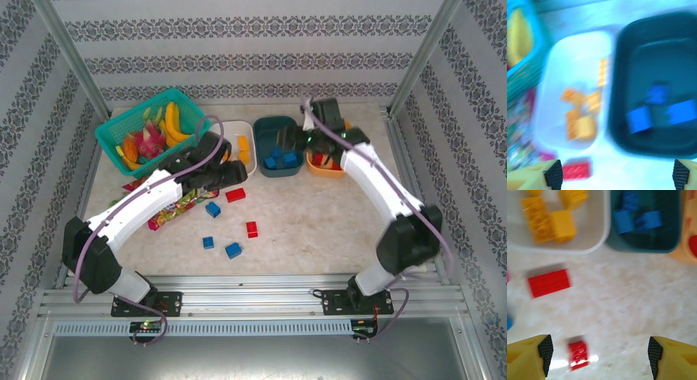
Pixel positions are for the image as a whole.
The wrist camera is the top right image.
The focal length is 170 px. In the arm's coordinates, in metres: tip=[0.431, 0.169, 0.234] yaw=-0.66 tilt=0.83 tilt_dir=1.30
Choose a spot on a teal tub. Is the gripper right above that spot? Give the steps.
Teal tub: pixel (668, 60)
Going straight down, the gripper lands at: (661, 160)
Error right in the image ≈ 0.021 m
Error up in the image ≈ 0.191 m
Image right, in the arm's axes = (cos(yaw), sin(yaw)) = (cos(-0.66), sin(-0.66)) = (0.790, -0.613)
Image up, in the arm's axes = (-sin(yaw), cos(yaw)) = (0.613, 0.790)
Move = error right × image right + error up × image up = 0.021 × (0.790, -0.613) + 0.191 × (0.613, 0.790) = (0.134, 0.138) m
New position = tip + move = (0.431, 0.169) + (0.134, 0.138) = (0.565, 0.307) m
Distance to move = √(0.134² + 0.138²) = 0.192 m
Lined up (within 0.02 m)? 0.192 ≥ 0.02, so no
